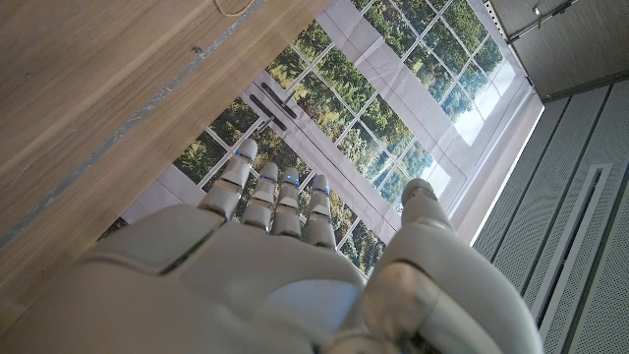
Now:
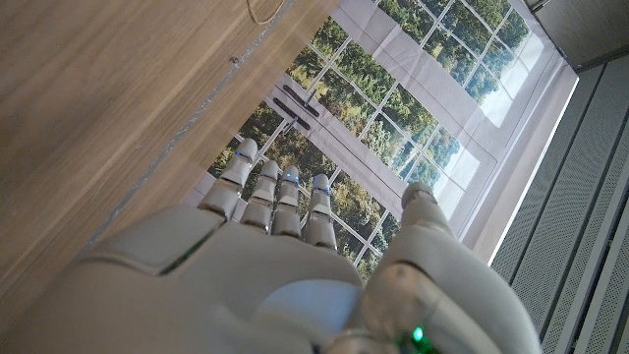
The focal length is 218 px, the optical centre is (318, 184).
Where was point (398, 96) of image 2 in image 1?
[377, 107]
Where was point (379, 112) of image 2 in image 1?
[357, 120]
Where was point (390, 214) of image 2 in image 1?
[362, 222]
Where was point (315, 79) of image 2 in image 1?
[295, 80]
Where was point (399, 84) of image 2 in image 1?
[378, 94]
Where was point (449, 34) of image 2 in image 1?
[430, 52]
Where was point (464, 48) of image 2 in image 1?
[443, 67]
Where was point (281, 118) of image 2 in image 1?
[257, 116]
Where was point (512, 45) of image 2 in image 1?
[487, 70]
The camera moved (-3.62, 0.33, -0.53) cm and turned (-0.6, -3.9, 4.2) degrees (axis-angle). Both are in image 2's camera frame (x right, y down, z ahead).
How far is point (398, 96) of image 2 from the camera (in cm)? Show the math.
Match in image 1: (377, 107)
Lens distortion: small, but non-square pixels can throw off triangulation
Estimated depth ≈ 71.3 cm
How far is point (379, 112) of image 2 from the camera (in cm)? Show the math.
Match in image 1: (357, 120)
Lens distortion: small
Corrected for the turn = (357, 120) rotated by (0.6, 3.9, -4.2) degrees = (368, 113)
Shift in x = 368 - 379 = -11 px
Pixels from centre = 368 - 318 = 50 px
Depth = (focal length × move right - pixels from centre × move ahead) / shift = (218 × (-3.62) - 50 × (-0.53)) / (-11) = (-789.16 - (-26.5)) / (-11) = -762.66 / (-11) = 69.3 cm
